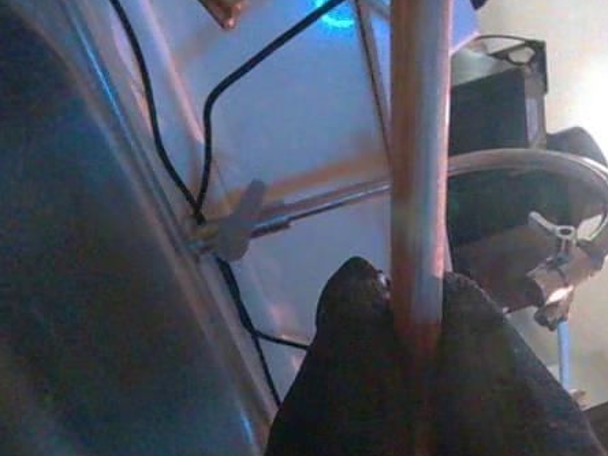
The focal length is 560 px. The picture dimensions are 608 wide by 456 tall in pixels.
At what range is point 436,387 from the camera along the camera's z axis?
0.245ft

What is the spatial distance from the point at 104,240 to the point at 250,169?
0.14 m

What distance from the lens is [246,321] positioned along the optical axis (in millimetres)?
576

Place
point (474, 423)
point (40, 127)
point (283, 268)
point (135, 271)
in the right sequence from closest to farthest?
point (474, 423)
point (40, 127)
point (135, 271)
point (283, 268)

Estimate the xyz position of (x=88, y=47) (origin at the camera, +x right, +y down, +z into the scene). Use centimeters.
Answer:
(-13.6, -11.4, 36.5)

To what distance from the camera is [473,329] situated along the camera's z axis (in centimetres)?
7.4

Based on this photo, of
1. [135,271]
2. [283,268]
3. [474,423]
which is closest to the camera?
[474,423]

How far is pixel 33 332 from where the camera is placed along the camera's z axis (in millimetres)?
449

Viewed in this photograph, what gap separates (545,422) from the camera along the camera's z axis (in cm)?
6.0

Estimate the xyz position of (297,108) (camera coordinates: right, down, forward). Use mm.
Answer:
(-6, -100, 472)

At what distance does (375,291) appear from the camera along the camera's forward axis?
3.35 inches

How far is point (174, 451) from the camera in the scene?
1.636ft

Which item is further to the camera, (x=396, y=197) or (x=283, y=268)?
(x=283, y=268)

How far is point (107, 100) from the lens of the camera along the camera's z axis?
380mm

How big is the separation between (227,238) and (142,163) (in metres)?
0.09

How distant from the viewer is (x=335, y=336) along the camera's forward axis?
3.01 inches

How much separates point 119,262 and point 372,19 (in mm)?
272

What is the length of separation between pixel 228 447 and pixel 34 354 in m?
0.18

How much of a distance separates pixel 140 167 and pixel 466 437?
37.6 centimetres

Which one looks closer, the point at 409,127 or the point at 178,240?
the point at 409,127

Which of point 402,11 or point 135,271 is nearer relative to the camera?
point 402,11

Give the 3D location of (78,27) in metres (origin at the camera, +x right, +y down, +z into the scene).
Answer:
(-0.138, -0.123, 0.355)
